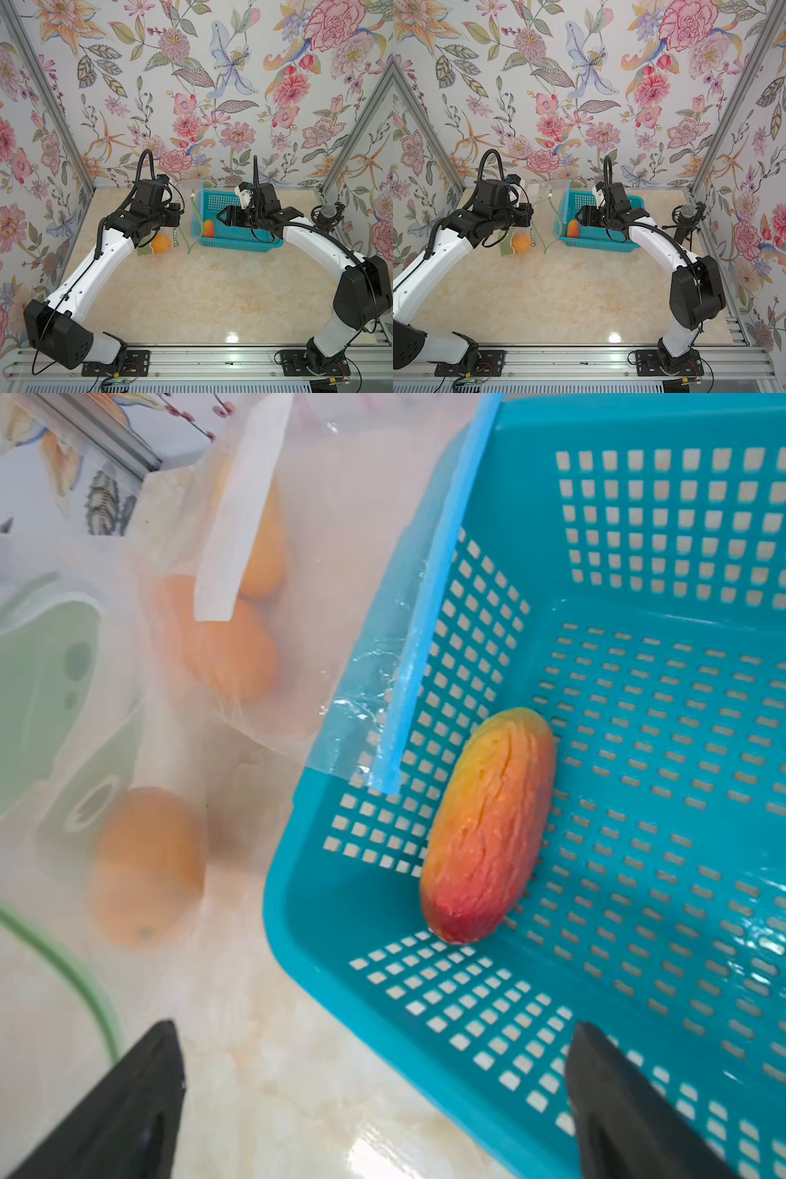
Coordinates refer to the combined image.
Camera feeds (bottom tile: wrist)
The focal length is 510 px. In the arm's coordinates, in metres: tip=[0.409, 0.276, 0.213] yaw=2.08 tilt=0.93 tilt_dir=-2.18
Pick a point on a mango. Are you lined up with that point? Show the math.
Mango: pixel (489, 828)
Where the gripper would land, going straight down: (579, 1003)
Gap right in the picture ≈ -0.023 m
Gap up in the picture ≈ 0.075 m
Picture right, in the arm's axes = (cos(yaw), sin(yaw)) = (cos(2.08), sin(2.08)) = (-0.487, 0.873)
Picture up, in the arm's axes = (-sin(yaw), cos(yaw)) = (-0.873, -0.487)
Move = gap right · picture right + gap up · picture up = -0.023 · (-0.487, 0.873) + 0.075 · (-0.873, -0.487) = (-0.054, -0.057) m
Goal = tip + move = (0.409, 0.276) + (-0.054, -0.057) = (0.355, 0.219) m
Distance to move = √((-0.054)² + (-0.057)²) = 0.079 m
Lined up (within 0.02 m)? 0.079 ≥ 0.02, so no
